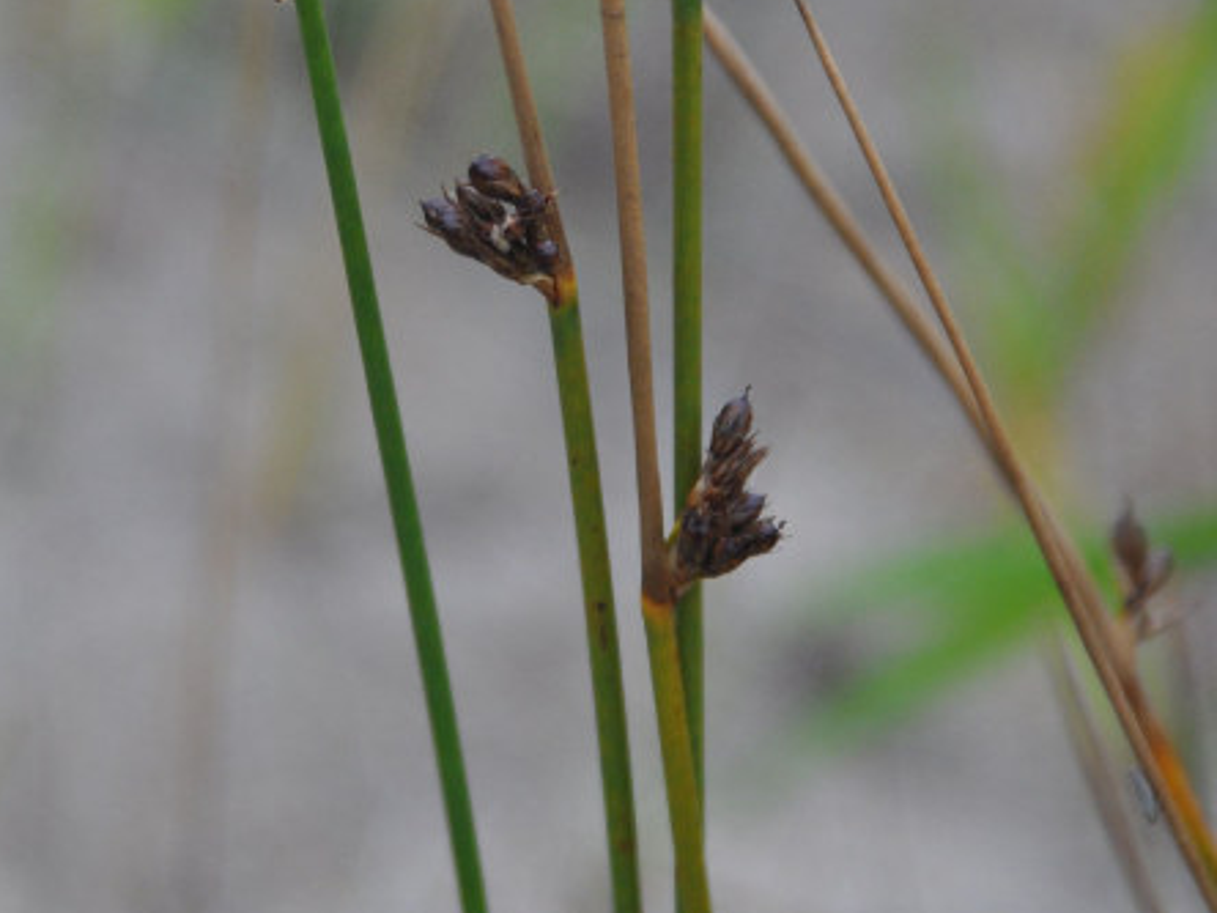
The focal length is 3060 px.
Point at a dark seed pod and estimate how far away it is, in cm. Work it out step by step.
Location: (724, 503)
Edge pixels: (708, 577), (749, 390)
Size in pixels = sqrt((749 - 708)**2 + (577 - 390)**2) = 191 px
Physical size ~ 1.2 cm
Depth = focal length * physical size / size in pixels = 3060 * 1.2 / 191 = 19.2 cm
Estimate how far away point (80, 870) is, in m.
0.360
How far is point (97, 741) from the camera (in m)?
0.379
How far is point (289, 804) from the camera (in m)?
0.377
